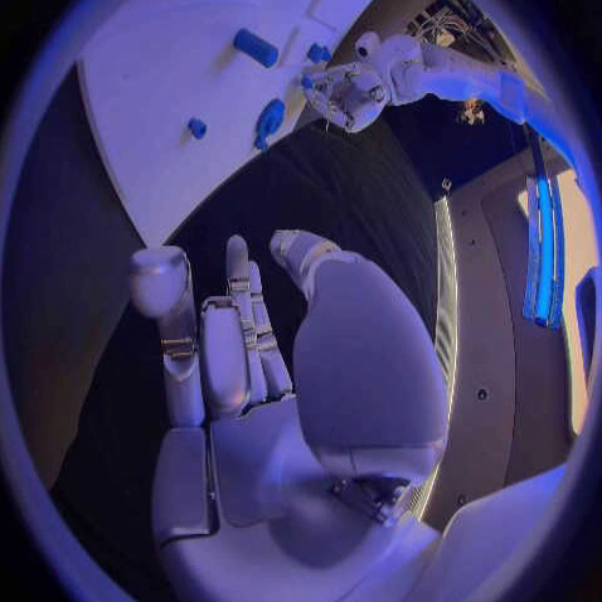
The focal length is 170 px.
<question>Which is closer: the spot at <189, 163>, the spot at <198, 192>? Answer in a sentence.</question>
<answer>In this photo, of the spot at <189, 163> and the spot at <198, 192>, the one closer to the camera is the spot at <189, 163>.</answer>
<question>Looking at this photo, what's the depth of the spot at <244, 174> (inches)? Answer in a sentence.</question>
<answer>In this image, the depth of the spot at <244, 174> is roughly 10.9 inches.</answer>
<question>How far would I have to move to get from the spot at <224, 187> to the spot at <203, 193> in a straight line (inches)? Answer in a sentence.</question>
<answer>In the real scene, the spot at <224, 187> and the spot at <203, 193> are separated by 2.0 inches, point to point.</answer>
